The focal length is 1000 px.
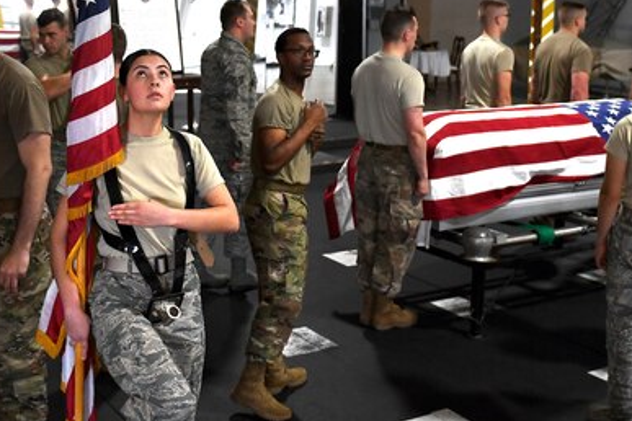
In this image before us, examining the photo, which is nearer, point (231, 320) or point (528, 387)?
point (528, 387)

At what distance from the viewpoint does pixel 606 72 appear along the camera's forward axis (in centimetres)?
1393

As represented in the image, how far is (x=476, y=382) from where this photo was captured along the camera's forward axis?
14.8 ft

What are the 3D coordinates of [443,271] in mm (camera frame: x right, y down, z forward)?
(789, 378, 6202)

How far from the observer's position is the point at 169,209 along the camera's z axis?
9.04 ft

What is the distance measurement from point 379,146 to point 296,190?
101 cm

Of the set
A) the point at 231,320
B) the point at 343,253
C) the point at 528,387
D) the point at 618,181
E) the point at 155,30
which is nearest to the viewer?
the point at 618,181

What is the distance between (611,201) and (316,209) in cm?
465

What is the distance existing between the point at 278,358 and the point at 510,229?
3.57 m

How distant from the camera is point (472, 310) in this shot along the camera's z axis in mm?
5124

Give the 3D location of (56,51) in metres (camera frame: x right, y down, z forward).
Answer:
(-1.40, -0.86, 5.32)

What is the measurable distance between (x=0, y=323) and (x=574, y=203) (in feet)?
10.9

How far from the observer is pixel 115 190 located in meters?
2.78

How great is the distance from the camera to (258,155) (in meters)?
3.97

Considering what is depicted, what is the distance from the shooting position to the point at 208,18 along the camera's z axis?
430 inches

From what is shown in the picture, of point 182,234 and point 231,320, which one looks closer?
point 182,234

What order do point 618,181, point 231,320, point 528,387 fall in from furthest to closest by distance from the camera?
point 231,320 > point 528,387 > point 618,181

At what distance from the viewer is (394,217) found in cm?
491

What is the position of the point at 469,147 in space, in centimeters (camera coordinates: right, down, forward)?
(78, -32, 510)

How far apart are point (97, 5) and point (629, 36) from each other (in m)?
14.7

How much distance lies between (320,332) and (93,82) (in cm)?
260

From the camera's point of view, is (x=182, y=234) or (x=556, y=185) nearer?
(x=182, y=234)

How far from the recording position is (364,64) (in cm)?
496
